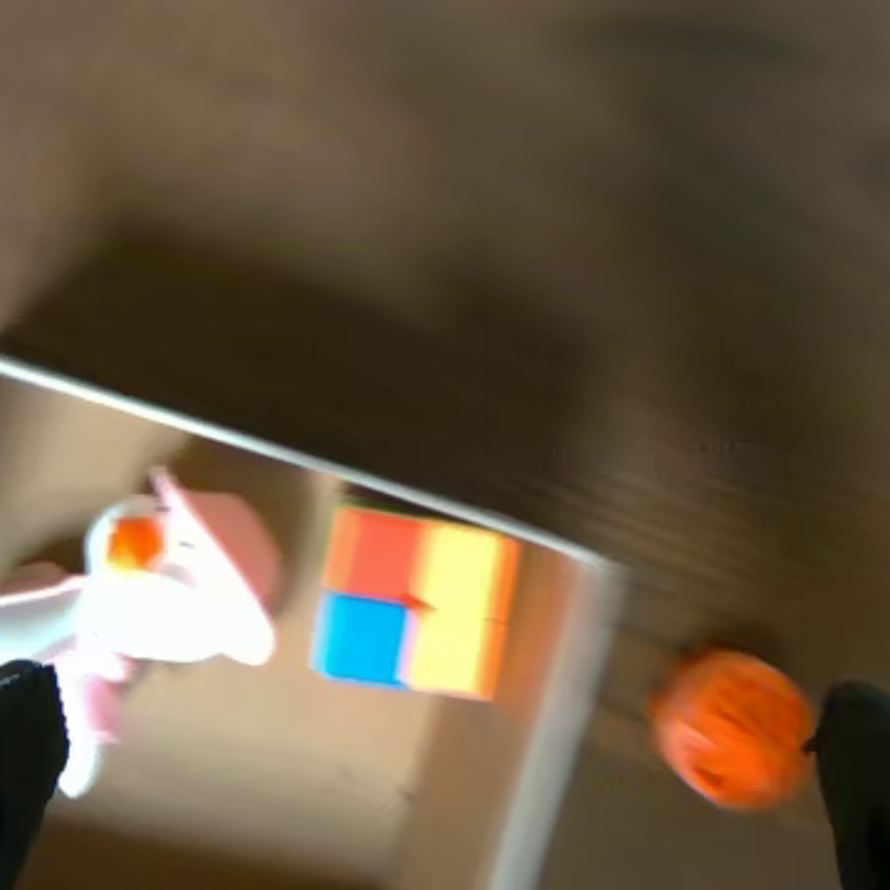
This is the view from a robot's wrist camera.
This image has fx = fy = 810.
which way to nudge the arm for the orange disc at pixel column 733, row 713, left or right Right
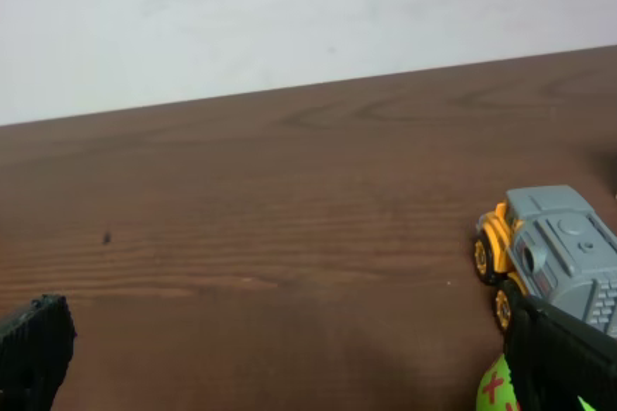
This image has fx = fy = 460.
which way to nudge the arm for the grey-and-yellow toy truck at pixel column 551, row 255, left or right Right
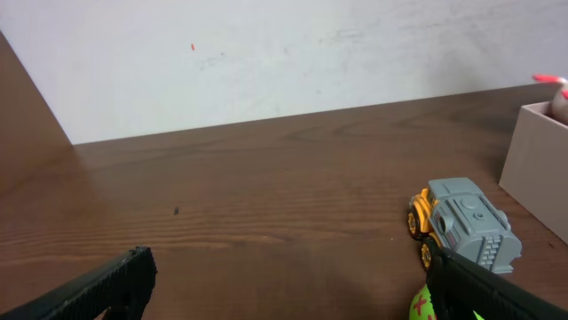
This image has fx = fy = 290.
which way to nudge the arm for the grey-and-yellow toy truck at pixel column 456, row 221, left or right Right
